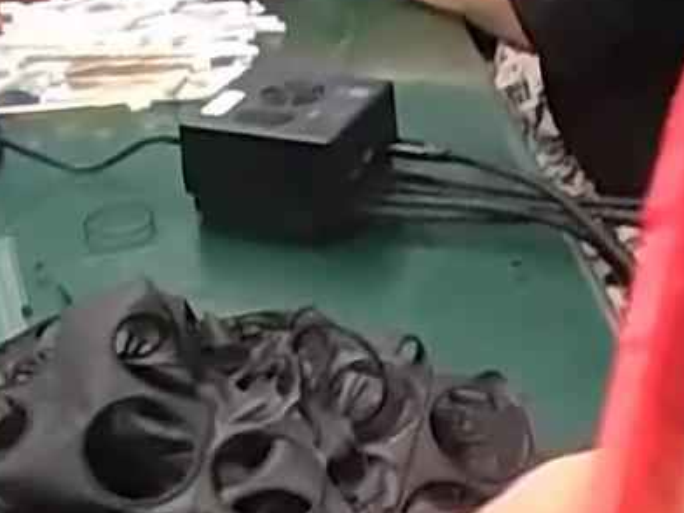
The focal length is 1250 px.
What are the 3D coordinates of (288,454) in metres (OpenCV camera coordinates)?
(-0.015, 0.056, 0.354)

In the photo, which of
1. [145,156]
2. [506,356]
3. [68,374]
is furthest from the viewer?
[145,156]

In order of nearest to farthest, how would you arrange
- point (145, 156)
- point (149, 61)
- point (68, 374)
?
point (68, 374)
point (145, 156)
point (149, 61)

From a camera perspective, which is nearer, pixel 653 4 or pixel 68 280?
pixel 68 280

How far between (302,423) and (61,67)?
408 mm

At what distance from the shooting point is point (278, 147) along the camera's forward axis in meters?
0.53

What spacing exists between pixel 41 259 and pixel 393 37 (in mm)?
418

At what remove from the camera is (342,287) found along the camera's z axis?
52.1cm

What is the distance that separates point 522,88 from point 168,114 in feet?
1.20

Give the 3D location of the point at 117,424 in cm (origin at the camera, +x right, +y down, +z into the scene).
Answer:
(-6.5, 4.9, 35.5)

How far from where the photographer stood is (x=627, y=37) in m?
0.75

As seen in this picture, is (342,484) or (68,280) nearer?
(342,484)

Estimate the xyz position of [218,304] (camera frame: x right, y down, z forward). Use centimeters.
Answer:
(-5.2, 2.0, 52.3)

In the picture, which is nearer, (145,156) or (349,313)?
(349,313)

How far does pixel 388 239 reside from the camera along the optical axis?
1.780 feet

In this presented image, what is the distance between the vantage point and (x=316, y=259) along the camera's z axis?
0.54 metres

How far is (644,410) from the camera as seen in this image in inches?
5.51

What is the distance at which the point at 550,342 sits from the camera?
1.545 ft

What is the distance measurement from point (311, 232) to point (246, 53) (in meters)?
0.21

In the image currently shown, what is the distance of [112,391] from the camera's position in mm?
348

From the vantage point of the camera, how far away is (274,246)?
0.55m

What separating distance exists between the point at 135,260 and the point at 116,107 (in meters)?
0.17

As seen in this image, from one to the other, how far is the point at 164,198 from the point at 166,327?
0.665 feet
